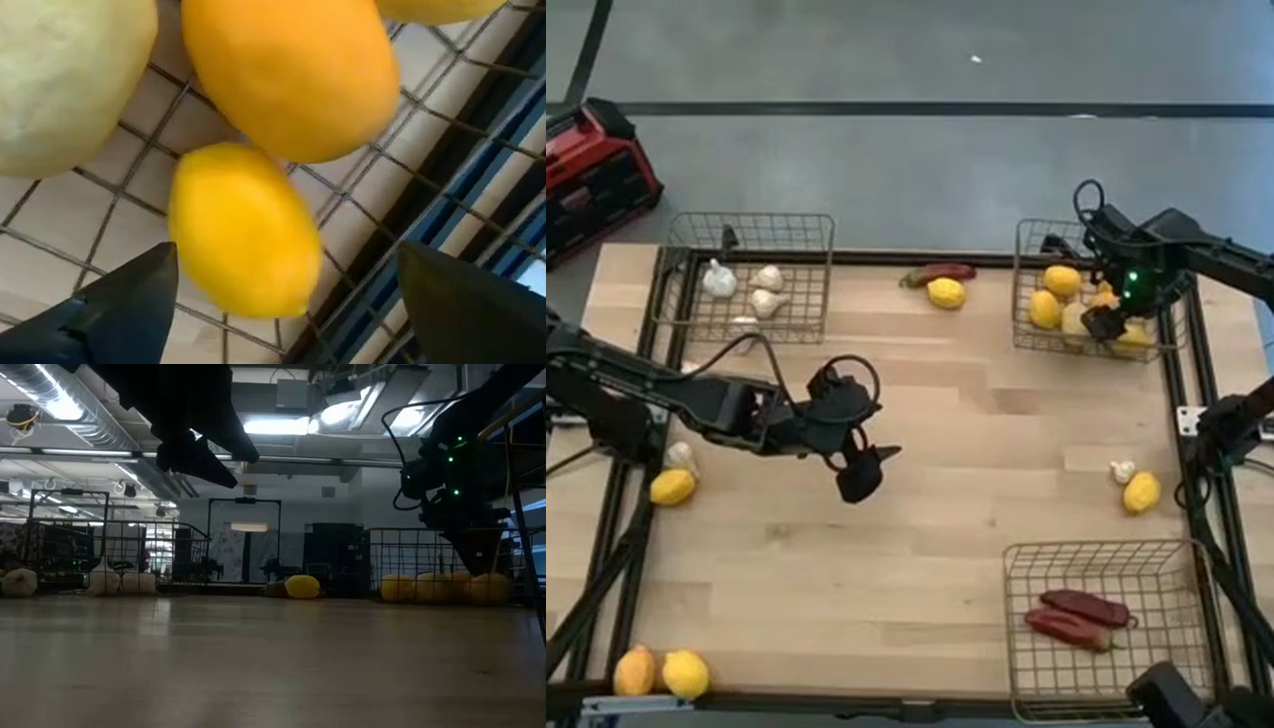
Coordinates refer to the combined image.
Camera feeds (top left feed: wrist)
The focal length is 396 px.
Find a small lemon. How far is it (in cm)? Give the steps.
Pixel: (246, 229)
Opposite edges: (212, 146), (274, 318)
Size in pixels = sqrt((274 - 212)**2 + (318 - 146)**2) = 183 px
True size ~ 6.3 cm
Depth = focal length * true size / size in pixels = 396 * 6.3 / 183 = 13.6 cm
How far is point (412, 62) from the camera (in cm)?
15.9
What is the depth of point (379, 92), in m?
0.110
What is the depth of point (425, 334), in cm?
9.2
